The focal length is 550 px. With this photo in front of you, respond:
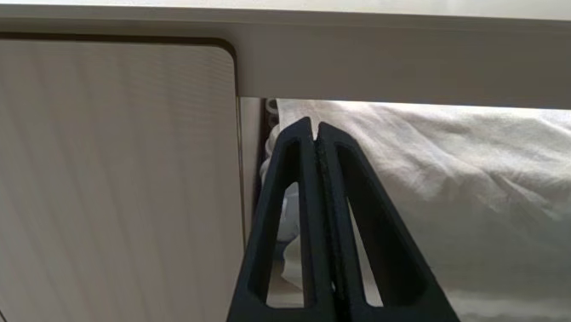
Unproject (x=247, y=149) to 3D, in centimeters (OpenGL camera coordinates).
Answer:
(-4.6, 1.4, -66.4)

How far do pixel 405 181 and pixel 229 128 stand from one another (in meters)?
0.34

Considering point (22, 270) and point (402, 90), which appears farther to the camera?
point (22, 270)

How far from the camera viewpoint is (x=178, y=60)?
54.3 centimetres

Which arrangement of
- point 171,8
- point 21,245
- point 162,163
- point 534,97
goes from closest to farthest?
1. point 171,8
2. point 534,97
3. point 162,163
4. point 21,245

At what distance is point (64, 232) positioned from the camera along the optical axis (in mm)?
739

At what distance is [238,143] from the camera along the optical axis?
2.020ft

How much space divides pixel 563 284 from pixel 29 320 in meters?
0.86

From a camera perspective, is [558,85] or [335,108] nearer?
[558,85]

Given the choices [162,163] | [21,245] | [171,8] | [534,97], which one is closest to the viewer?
[171,8]

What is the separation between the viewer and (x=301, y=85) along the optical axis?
0.57m

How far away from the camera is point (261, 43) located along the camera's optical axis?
1.773ft

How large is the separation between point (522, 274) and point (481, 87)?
0.42m

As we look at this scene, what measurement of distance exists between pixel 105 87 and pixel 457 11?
352mm

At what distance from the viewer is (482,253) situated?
858 millimetres

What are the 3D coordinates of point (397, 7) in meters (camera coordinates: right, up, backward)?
(0.103, 0.142, -0.517)

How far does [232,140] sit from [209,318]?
37.6 centimetres

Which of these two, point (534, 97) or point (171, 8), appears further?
point (534, 97)

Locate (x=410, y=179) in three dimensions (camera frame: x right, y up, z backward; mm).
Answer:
(185, -27, -837)

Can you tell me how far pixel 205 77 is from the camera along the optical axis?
55.6cm

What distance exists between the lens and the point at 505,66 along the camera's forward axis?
21.31 inches

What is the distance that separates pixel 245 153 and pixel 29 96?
0.810 feet

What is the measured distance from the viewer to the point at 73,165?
649mm
